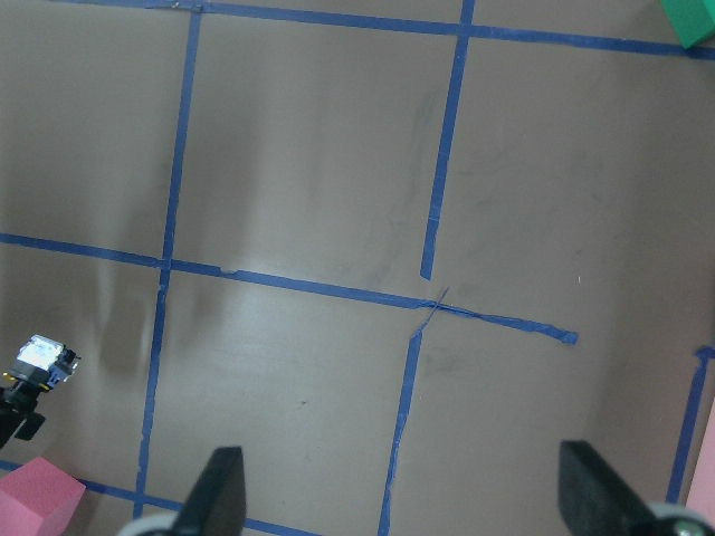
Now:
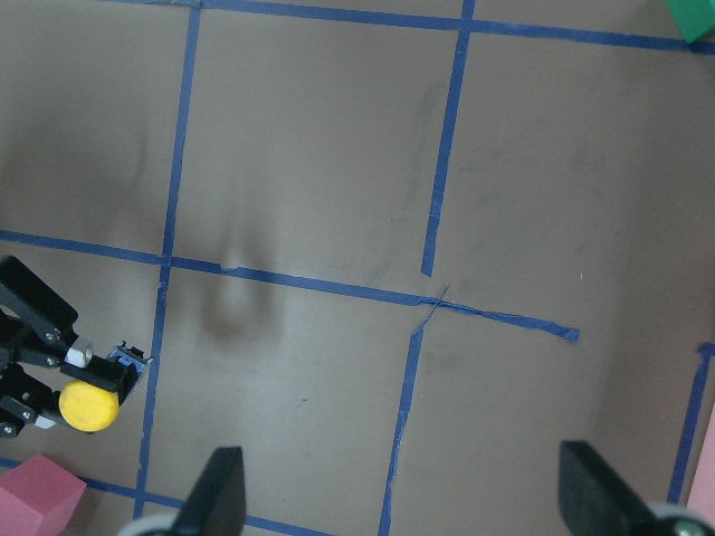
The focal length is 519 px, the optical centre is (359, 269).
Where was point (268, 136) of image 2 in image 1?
[268, 140]
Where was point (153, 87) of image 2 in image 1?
[154, 91]
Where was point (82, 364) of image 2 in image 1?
moved
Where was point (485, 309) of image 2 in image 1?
[484, 312]
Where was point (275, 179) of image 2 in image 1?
[275, 182]
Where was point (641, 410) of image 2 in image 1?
[639, 412]
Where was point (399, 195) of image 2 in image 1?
[398, 199]
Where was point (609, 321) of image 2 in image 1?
[607, 323]
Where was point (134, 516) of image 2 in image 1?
[134, 517]
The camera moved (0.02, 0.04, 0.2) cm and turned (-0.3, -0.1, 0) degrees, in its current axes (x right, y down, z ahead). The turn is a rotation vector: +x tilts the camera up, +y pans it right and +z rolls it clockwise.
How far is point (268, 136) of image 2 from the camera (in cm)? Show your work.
Match in image 1: (268, 140)
Lens distortion: small
Without the rotation = (268, 140) rotated by (0.3, 0.1, 0) degrees = (269, 137)
Shift in x = 269 - 268 = 1 px, too small to triangulate
Depth by eye: about 46.7 cm
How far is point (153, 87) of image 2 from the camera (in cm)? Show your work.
Match in image 1: (154, 91)
Lens distortion: small
Without the rotation = (154, 91) rotated by (0.3, 0.1, 0) degrees = (155, 88)
Shift in x = 155 - 153 = 2 px, too small to triangulate
Depth by eye: about 47.9 cm
